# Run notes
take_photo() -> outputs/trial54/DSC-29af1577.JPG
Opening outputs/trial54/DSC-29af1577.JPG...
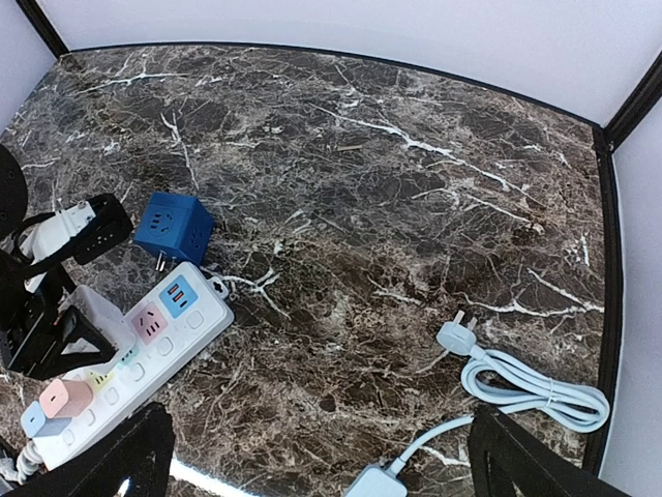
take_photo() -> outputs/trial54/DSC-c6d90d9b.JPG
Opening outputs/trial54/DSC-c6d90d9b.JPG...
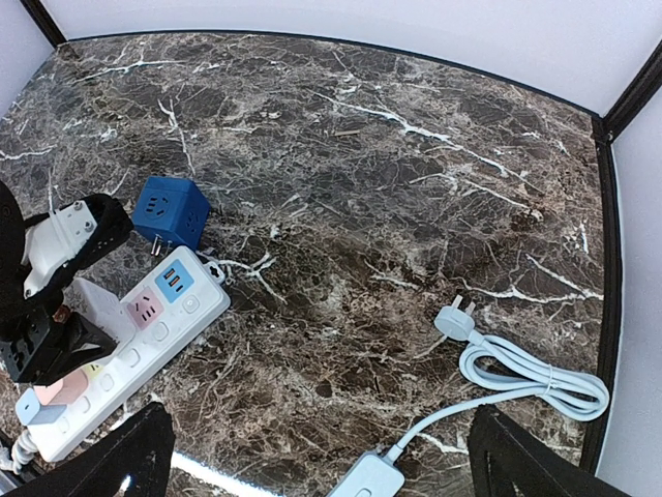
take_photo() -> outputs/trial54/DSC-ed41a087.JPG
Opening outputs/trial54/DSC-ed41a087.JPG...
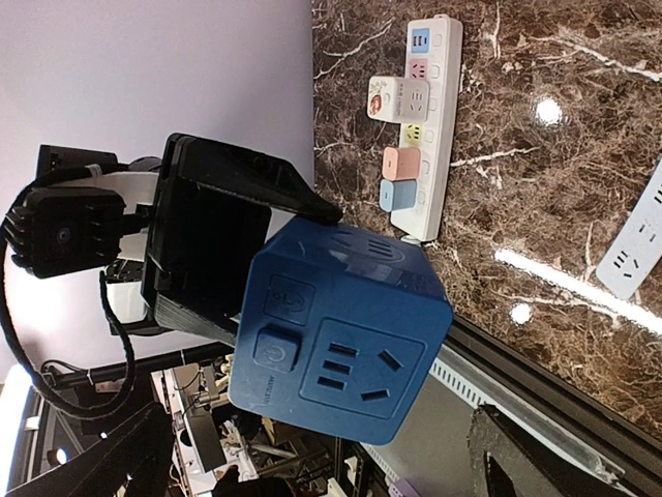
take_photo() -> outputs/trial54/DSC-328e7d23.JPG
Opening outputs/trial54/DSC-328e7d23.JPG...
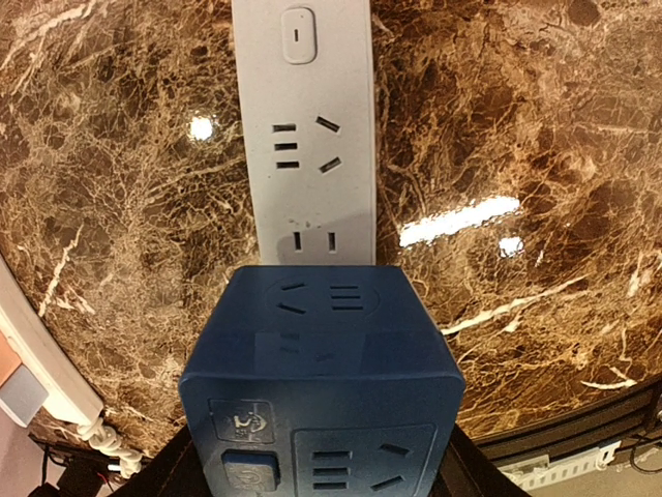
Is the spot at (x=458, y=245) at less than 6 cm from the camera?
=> No.
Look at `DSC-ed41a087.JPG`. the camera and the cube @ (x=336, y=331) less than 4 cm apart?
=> No.
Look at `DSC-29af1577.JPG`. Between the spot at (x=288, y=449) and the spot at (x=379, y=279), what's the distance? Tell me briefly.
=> The distance from the spot at (x=288, y=449) to the spot at (x=379, y=279) is 19.3 cm.
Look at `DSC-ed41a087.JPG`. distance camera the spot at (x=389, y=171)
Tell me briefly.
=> Relative to the camera, the spot at (x=389, y=171) sits at a depth of 44.6 cm.
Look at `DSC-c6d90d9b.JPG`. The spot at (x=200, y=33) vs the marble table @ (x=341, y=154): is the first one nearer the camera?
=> No.
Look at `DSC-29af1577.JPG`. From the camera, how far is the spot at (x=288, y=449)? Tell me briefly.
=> The spot at (x=288, y=449) lies at roughly 30.1 cm from the camera.
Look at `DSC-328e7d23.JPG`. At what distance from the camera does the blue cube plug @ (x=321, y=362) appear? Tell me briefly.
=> The range from the camera to the blue cube plug @ (x=321, y=362) is 6.8 cm.
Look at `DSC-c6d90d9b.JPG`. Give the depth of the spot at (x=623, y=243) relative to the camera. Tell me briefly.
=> From where the picture was taken, the spot at (x=623, y=243) is about 37.0 cm away.
